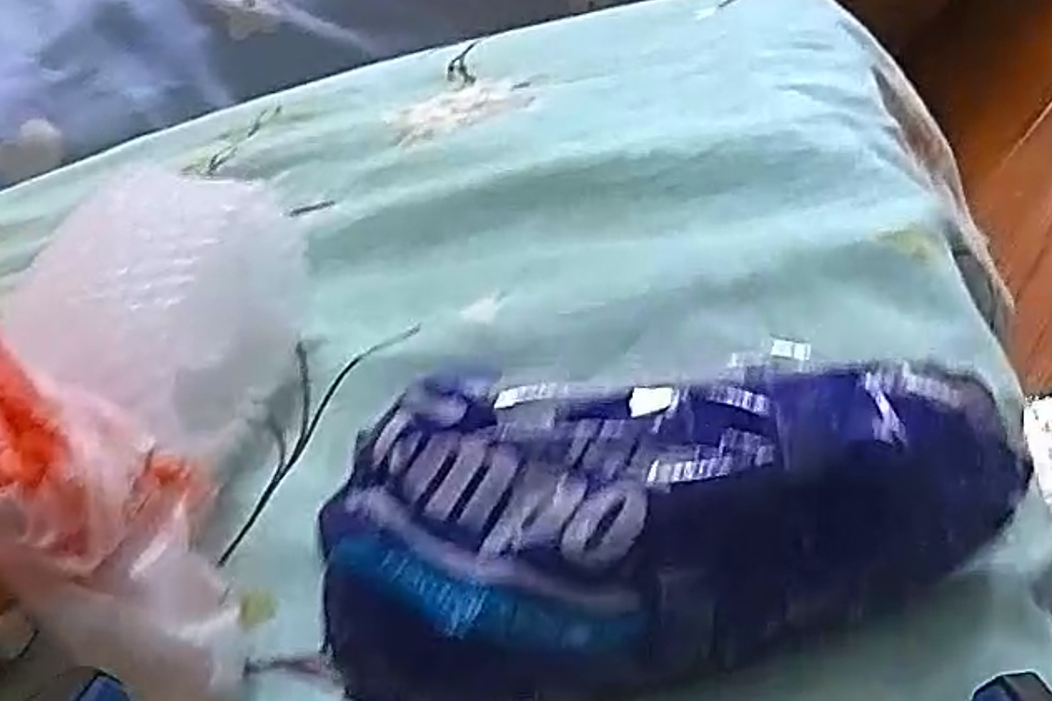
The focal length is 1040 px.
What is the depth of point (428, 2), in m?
0.610
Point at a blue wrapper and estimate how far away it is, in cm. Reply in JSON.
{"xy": [523, 545], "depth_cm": 14.0}
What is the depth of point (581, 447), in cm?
14.5
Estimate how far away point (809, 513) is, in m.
0.144
